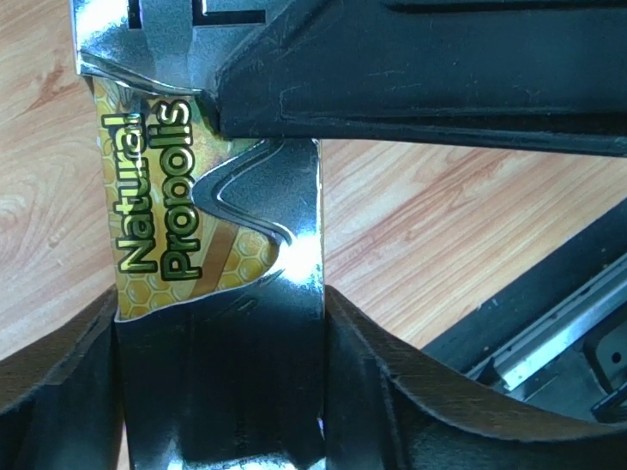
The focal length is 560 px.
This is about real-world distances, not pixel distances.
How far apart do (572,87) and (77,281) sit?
20.6cm

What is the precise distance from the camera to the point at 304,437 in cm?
12.7

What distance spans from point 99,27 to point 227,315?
0.07 m

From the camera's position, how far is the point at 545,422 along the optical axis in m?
0.07

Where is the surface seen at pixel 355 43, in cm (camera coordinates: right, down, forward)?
(0.7, -3.4, 9.9)

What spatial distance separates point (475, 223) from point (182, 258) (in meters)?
0.22

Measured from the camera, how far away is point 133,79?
0.353 ft

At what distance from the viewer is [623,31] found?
97 millimetres

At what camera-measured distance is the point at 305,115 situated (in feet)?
0.34

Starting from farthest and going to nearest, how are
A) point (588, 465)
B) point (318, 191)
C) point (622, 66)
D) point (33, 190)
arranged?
point (33, 190) > point (318, 191) > point (622, 66) > point (588, 465)

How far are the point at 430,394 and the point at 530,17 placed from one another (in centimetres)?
6.3

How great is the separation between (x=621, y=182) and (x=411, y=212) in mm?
129

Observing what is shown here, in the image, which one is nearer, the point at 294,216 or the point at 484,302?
the point at 294,216

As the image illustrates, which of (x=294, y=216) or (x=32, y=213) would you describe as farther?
(x=32, y=213)

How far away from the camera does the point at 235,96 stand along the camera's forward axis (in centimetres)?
10.4

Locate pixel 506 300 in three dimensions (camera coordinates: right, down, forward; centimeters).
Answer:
(10.2, 3.5, 31.7)

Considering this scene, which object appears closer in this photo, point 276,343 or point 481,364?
point 276,343

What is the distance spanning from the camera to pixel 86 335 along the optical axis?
0.10m

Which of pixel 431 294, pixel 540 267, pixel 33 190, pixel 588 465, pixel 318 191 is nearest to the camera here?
pixel 588 465

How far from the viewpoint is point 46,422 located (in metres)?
0.07

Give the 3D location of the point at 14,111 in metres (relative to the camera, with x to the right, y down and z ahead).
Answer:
(-0.129, -0.054, 0.223)

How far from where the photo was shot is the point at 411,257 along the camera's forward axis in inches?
11.53

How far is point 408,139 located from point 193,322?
58mm
